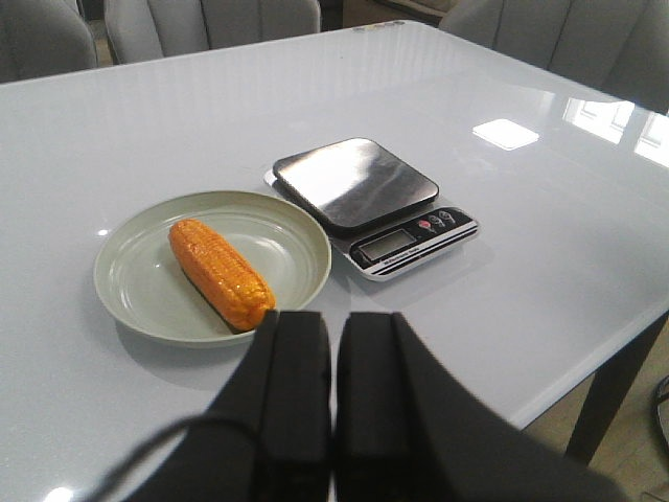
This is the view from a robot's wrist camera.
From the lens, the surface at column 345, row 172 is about 54.7 centimeters away.
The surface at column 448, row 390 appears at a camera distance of 8.1 centimeters.
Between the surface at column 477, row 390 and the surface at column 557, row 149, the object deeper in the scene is the surface at column 557, row 149.
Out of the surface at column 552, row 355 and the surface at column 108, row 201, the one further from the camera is the surface at column 108, row 201.
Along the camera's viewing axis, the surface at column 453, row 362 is 40.2 centimeters out.
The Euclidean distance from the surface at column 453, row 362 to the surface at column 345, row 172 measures 23.4 centimeters.
